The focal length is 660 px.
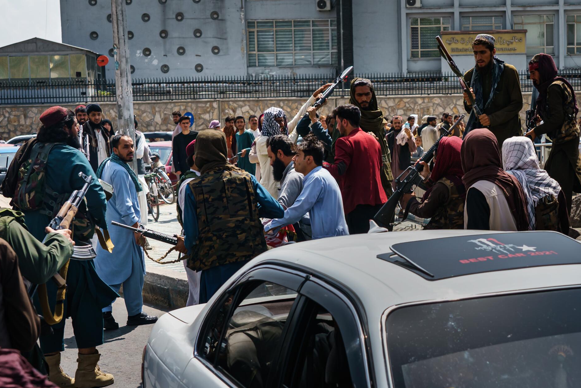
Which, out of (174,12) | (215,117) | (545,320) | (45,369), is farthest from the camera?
(174,12)

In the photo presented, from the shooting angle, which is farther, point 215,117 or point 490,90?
point 215,117

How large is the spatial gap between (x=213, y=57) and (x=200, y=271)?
109 ft

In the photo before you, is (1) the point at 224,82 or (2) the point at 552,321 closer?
(2) the point at 552,321

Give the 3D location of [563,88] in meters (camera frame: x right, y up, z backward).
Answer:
(2.61, 1.01, -6.33)

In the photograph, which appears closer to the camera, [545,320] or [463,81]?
[545,320]

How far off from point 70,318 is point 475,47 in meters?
5.29

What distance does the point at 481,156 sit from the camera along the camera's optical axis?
13.1 ft

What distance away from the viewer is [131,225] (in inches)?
258

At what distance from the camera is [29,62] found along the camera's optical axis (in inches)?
1317

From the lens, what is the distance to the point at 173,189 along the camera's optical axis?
15.9 meters

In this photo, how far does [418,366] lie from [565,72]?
3724 cm

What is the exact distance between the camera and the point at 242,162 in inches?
462

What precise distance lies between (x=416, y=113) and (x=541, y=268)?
28.4 metres

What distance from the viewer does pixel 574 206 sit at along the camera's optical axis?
342 inches

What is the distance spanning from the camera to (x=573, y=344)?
202cm

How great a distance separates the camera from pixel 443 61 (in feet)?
115

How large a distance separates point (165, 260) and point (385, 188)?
144 inches

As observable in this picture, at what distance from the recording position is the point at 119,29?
1250 centimetres

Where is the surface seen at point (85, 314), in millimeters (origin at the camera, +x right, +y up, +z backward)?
(-1534, -902, -4922)

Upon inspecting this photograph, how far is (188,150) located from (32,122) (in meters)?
26.3

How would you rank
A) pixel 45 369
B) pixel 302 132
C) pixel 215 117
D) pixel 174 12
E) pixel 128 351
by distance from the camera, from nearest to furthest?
pixel 45 369 → pixel 128 351 → pixel 302 132 → pixel 215 117 → pixel 174 12

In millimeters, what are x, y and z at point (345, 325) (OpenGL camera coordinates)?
(165, -392, -1964)
